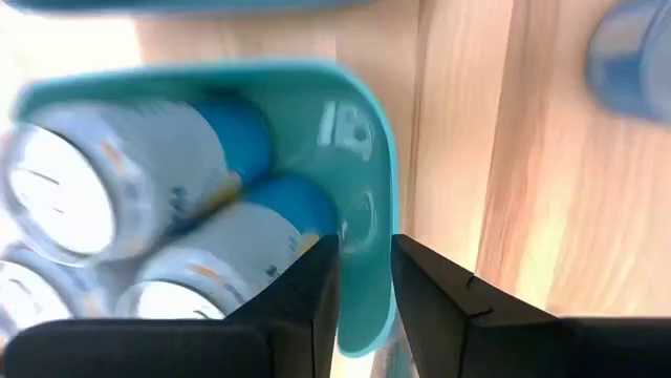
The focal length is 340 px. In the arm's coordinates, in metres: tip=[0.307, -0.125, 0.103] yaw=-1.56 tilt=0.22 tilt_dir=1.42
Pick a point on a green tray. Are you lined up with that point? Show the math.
Green tray: pixel (366, 137)
Where the gripper would land: (393, 169)
Offset right in the picture ≈ -0.018 m
Offset up in the picture ≈ 0.019 m
Picture right, in the arm's axes = (cos(yaw), sin(yaw)) = (cos(-1.56), sin(-1.56)) = (0.011, -1.000)
Picture up, in the arm's axes = (-sin(yaw), cos(yaw)) = (1.000, 0.011)
Move = offset right * picture right + offset up * picture up = -0.018 * (0.011, -1.000) + 0.019 * (1.000, 0.011) = (0.019, 0.018) m
Goal = tip + move = (0.307, -0.125) + (0.019, 0.018) = (0.326, -0.107) m
Distance to move = sqrt(0.019^2 + 0.018^2) = 0.026 m
Lined up (within 0.02 m)? 0.026 >= 0.02, so no
